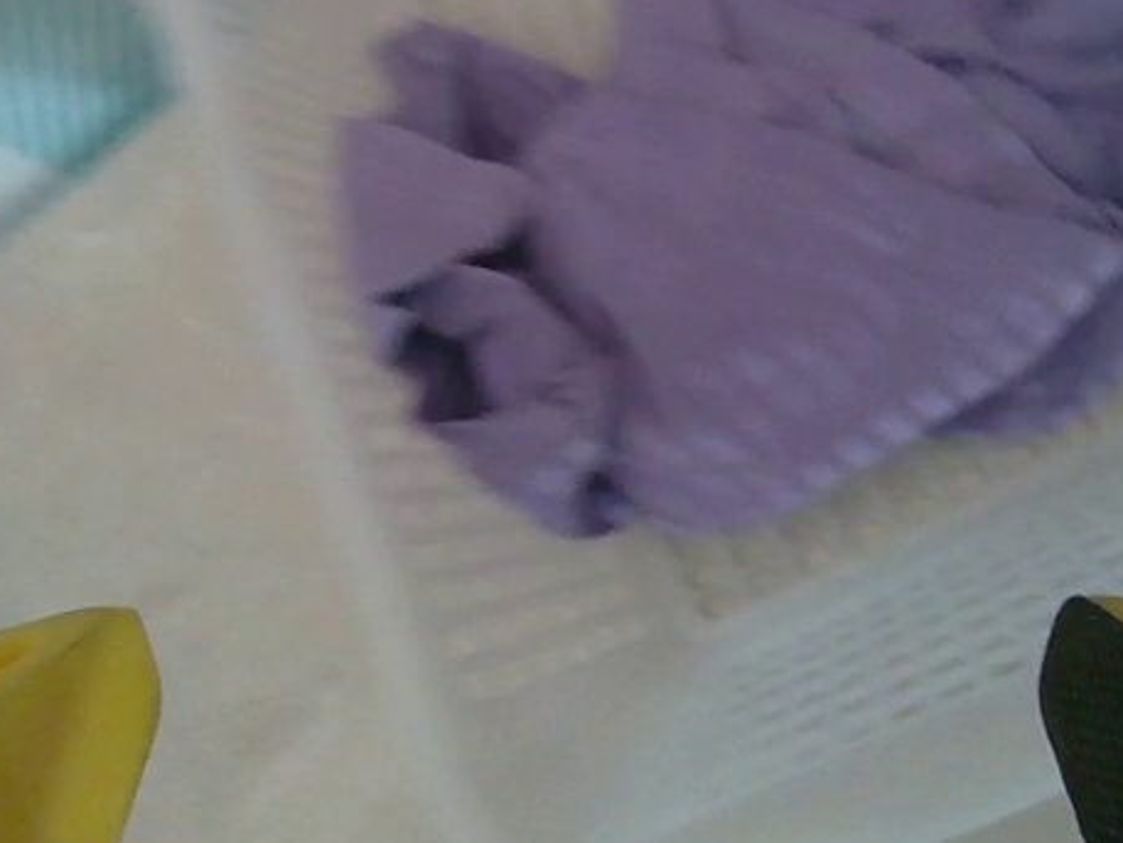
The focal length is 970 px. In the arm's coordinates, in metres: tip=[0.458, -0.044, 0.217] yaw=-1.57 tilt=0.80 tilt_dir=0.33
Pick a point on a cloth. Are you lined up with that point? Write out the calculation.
Cloth: pixel (858, 212)
Where the gripper would land, going straight down: (820, 604)
Error right in the image ≈ 0.023 m
Error up in the image ≈ 0.091 m
Image right, in the arm's axes = (cos(yaw), sin(yaw)) = (cos(-1.57), sin(-1.57)) = (0.001, -1.000)
Image up, in the arm's axes = (-sin(yaw), cos(yaw)) = (1.000, 0.001)
Move = error right × image right + error up × image up = 0.023 × (0.001, -1.000) + 0.091 × (1.000, 0.001) = (0.091, -0.023) m
Goal = tip + move = (0.458, -0.044) + (0.091, -0.023) = (0.549, -0.067) m
Length of the move = √(0.091² + (-0.023)²) = 0.094 m
Lined up (within 0.02 m)? 0.094 ≥ 0.02, so no
